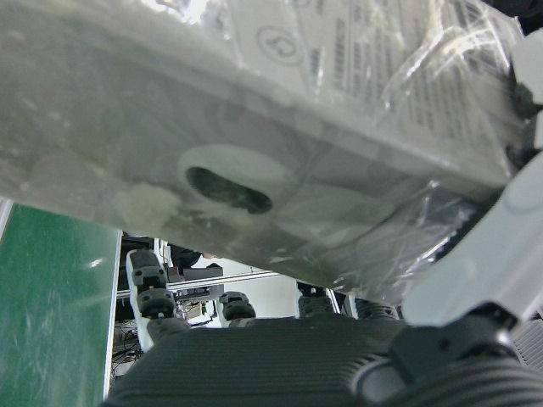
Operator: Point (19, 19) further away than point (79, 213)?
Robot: no
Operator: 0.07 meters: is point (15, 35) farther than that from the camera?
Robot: yes
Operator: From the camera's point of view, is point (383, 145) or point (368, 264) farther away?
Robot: point (368, 264)
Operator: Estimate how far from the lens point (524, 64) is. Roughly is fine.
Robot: 0.13 meters
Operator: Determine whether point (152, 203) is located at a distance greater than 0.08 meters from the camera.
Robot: yes
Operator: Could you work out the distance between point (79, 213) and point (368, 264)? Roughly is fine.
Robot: 0.10 meters
